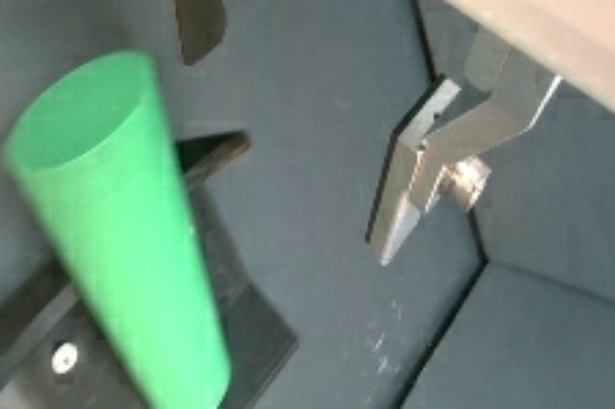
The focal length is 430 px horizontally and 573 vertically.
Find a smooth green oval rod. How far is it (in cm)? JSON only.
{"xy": [94, 157], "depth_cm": 11.0}
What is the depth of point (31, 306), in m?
0.168
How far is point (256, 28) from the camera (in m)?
0.265
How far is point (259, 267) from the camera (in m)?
0.273
